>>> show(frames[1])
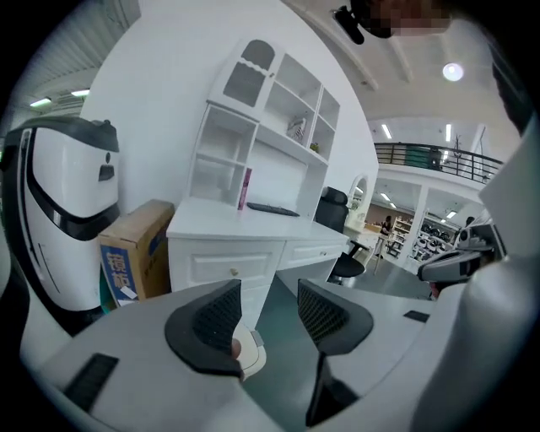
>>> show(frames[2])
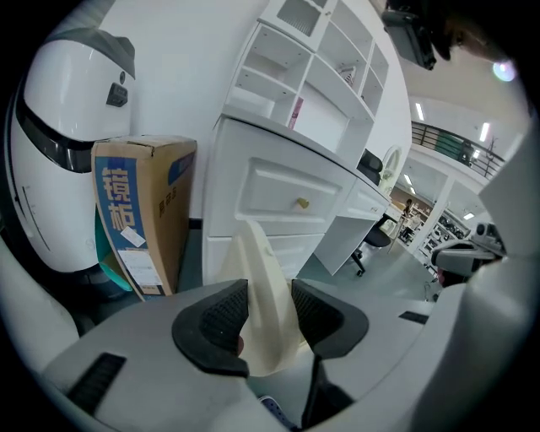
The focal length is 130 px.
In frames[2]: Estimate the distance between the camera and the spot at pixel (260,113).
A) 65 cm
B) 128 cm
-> A
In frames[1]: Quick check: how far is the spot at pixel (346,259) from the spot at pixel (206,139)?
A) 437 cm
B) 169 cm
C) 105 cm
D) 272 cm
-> B
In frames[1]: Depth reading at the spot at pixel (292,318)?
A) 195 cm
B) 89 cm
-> B
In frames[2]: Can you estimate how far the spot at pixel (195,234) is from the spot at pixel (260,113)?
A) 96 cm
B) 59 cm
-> A
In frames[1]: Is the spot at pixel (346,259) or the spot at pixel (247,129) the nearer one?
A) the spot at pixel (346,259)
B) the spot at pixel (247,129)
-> B
